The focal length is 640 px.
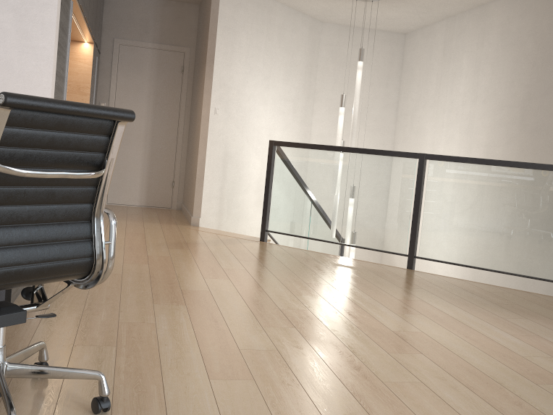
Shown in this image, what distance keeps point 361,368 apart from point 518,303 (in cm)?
219

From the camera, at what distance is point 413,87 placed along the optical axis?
8.57m

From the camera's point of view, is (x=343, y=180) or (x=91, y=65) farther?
(x=91, y=65)

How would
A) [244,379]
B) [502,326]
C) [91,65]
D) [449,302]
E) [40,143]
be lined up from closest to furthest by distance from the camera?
1. [40,143]
2. [244,379]
3. [502,326]
4. [449,302]
5. [91,65]

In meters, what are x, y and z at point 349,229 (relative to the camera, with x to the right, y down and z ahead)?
(0.67, 0.20, 5.86)

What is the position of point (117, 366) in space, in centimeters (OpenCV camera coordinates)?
(-63, 63, 255)

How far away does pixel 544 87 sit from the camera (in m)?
5.83

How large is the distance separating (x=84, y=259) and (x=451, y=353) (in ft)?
6.32

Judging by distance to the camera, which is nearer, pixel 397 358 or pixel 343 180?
pixel 397 358

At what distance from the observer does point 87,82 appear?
6.95 metres

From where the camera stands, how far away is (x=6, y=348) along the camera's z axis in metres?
2.63

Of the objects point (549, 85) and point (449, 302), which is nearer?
point (449, 302)

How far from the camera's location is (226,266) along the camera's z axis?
486 cm

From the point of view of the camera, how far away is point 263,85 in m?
7.69

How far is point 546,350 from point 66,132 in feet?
8.96

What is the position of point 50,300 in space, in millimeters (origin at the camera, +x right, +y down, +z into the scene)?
(-753, 310, 2139)

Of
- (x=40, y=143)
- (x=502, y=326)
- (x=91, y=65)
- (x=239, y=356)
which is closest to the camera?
(x=40, y=143)

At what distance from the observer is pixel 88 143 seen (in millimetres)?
1938

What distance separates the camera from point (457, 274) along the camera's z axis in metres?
7.12

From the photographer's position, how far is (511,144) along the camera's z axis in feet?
20.6

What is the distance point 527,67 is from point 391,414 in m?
4.74

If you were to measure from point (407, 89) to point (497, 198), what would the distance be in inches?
154

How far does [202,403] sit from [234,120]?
209 inches
